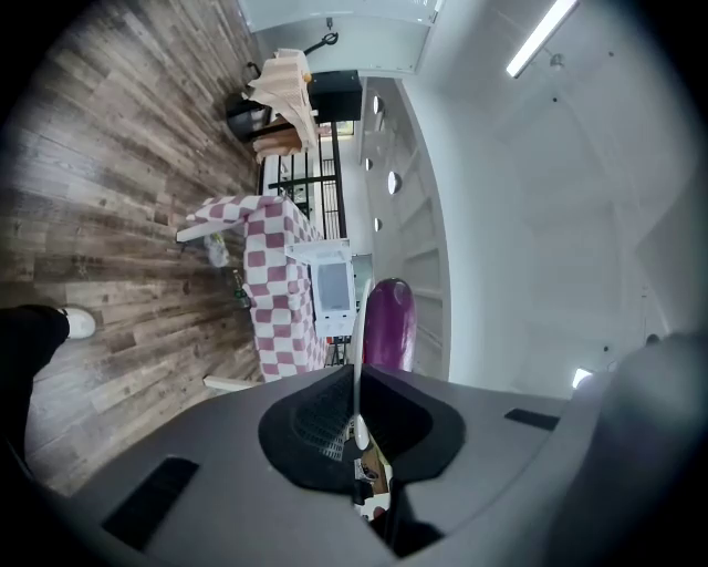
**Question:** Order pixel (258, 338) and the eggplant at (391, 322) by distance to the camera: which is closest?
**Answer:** The eggplant at (391, 322).

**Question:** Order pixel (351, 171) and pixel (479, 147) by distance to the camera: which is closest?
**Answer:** Pixel (479, 147).

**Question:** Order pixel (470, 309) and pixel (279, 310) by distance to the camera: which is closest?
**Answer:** Pixel (279, 310).

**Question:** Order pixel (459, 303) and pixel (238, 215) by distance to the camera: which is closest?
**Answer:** Pixel (238, 215).

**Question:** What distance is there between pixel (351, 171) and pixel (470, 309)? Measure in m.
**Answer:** 6.81 meters.

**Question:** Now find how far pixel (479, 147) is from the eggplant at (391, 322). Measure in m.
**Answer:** 3.23 meters.

